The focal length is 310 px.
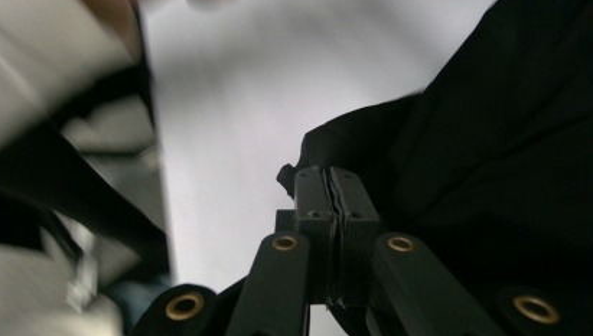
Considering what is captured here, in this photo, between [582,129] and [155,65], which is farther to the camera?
[155,65]

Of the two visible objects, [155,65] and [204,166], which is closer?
[204,166]

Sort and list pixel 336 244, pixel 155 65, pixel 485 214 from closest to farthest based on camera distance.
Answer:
1. pixel 336 244
2. pixel 485 214
3. pixel 155 65

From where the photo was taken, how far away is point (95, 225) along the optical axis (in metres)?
0.383

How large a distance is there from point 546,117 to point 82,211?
1.386ft

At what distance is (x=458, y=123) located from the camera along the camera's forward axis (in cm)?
13.9

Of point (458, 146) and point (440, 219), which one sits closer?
point (440, 219)

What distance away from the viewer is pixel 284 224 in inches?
3.60

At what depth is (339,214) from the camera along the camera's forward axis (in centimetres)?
8.4

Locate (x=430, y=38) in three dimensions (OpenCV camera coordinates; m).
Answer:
(0.073, -0.071, 0.171)

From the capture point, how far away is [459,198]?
11.8 centimetres

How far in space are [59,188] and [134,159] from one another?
3.242ft

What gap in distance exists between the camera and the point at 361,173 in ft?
0.457

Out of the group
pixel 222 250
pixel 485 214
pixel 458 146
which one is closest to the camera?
pixel 485 214

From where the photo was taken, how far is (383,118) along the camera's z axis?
0.482ft

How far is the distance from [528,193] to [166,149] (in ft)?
0.638

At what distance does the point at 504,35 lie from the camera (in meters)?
0.152

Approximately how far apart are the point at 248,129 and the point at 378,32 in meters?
0.097

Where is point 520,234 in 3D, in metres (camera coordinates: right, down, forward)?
(0.069, 0.020, 0.096)

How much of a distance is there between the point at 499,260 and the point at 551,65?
9.5cm

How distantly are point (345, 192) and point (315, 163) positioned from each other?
55 mm

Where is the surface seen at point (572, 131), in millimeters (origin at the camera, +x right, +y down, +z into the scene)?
(101, -13, 115)

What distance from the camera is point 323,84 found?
0.184 metres
